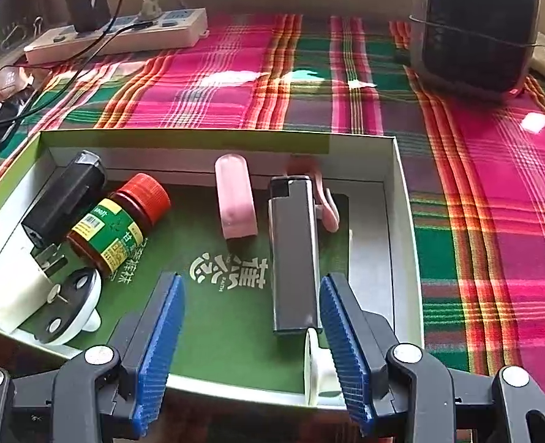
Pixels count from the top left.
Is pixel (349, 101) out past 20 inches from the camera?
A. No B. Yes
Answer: A.
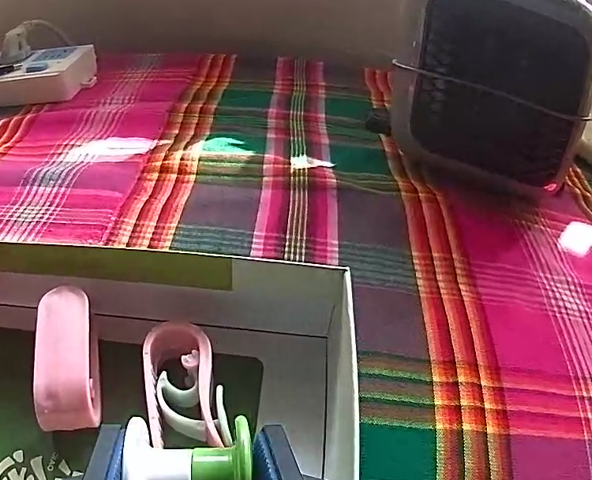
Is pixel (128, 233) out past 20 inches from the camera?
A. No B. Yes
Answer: A.
